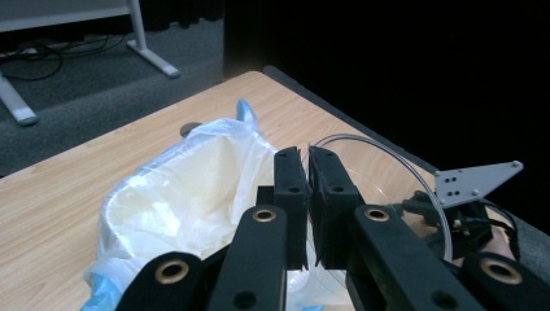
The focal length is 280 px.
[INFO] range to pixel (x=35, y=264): 0.3 meters.
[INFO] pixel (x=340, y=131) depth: 0.6 meters.
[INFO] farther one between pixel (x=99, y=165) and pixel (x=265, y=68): Pixel (x=265, y=68).
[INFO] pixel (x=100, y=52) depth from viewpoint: 1.8 meters.
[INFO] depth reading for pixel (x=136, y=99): 1.5 meters.
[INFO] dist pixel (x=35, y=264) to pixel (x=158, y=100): 1.4 meters.
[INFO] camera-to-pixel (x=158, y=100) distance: 1.5 meters.
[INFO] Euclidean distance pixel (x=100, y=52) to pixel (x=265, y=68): 1.2 meters.
